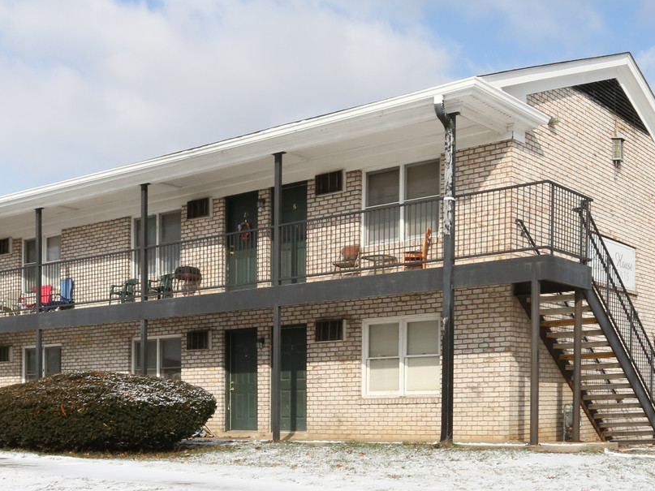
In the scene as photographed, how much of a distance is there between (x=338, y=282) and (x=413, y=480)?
5.91m

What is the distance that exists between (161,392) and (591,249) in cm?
762

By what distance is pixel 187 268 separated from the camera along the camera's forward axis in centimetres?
1974

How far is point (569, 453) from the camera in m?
13.0

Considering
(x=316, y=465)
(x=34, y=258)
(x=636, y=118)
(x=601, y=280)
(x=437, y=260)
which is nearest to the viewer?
(x=316, y=465)

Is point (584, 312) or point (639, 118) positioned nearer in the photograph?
point (584, 312)

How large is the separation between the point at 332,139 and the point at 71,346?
10159mm

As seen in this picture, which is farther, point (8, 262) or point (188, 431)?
point (8, 262)

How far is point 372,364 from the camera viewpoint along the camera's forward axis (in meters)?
17.3

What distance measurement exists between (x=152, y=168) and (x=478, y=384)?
7.68 m

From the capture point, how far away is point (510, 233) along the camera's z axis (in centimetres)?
1536

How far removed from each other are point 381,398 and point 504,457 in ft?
16.1

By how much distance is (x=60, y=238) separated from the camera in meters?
23.9

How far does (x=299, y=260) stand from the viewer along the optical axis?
18620 mm

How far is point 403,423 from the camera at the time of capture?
54.1ft

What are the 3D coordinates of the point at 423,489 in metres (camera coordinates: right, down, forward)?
(0.99, 2.52, 9.84)

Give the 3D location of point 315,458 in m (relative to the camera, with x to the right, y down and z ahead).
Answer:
(-0.16, 2.87, 12.84)

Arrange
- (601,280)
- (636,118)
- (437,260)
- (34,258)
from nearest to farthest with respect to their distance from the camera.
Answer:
(437,260), (601,280), (636,118), (34,258)

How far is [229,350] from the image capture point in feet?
64.6

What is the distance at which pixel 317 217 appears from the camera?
16.9 meters

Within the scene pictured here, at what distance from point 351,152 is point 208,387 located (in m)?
5.95

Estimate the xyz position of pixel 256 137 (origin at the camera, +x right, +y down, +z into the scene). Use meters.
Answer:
(-1.26, -1.90, 16.82)

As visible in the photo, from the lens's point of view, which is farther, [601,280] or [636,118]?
[636,118]
